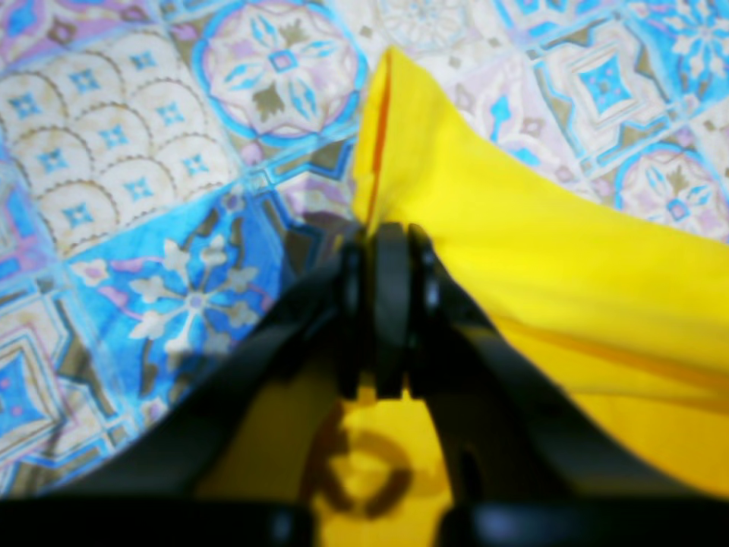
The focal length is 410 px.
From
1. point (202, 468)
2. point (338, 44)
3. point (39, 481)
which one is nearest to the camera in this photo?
point (202, 468)

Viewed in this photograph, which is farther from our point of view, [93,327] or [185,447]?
[93,327]

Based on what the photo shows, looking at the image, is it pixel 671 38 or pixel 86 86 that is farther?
pixel 671 38

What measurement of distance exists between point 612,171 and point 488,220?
0.350ft

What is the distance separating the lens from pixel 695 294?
0.209 m

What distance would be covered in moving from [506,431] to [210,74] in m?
0.225

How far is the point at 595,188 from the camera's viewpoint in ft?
0.782

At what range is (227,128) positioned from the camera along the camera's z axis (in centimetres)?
21.5

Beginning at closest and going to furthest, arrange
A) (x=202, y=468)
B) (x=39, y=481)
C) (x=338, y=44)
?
(x=202, y=468)
(x=39, y=481)
(x=338, y=44)

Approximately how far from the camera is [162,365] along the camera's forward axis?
0.195m

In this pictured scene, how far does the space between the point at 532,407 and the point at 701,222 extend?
0.266 meters

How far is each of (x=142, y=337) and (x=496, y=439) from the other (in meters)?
0.179

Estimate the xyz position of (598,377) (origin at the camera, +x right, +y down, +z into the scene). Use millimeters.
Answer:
(117, 52, 199)

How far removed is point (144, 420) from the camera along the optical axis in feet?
0.622

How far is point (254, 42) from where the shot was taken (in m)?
0.224

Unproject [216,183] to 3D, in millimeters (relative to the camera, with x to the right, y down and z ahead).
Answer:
(-73, -45, 211)

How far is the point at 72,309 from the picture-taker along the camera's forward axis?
19.5cm

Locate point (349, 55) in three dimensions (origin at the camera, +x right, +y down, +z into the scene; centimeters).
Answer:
(-0.8, -12.1, 23.0)

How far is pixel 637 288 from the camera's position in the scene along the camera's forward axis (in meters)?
0.206

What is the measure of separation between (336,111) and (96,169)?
122 mm

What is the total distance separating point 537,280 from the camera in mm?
199
